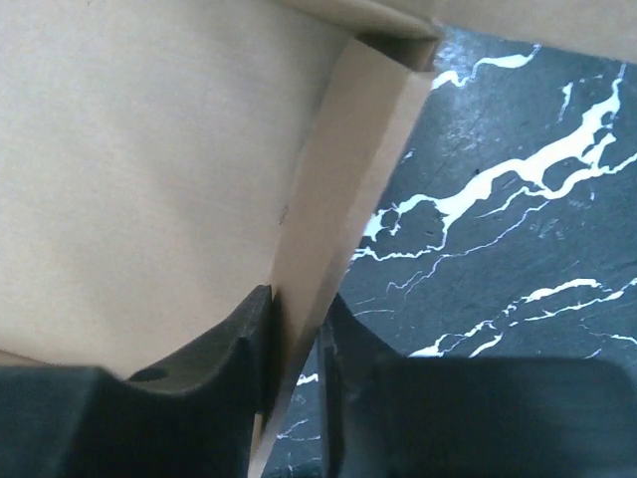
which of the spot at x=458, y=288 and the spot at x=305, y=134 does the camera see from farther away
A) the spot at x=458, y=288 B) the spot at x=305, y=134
A
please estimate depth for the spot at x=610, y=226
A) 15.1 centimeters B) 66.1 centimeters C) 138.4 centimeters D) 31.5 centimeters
A
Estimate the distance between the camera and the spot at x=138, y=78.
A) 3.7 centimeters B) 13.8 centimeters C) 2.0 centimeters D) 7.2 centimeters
B
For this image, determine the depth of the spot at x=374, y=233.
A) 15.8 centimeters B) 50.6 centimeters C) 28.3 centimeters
A
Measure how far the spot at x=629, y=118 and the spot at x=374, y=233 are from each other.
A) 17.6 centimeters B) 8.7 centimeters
B
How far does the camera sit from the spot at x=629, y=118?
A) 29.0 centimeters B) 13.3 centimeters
B
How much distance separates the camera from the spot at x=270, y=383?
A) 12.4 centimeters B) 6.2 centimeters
A
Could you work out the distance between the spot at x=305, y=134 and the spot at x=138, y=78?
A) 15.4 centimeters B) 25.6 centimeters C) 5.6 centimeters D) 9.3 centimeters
C
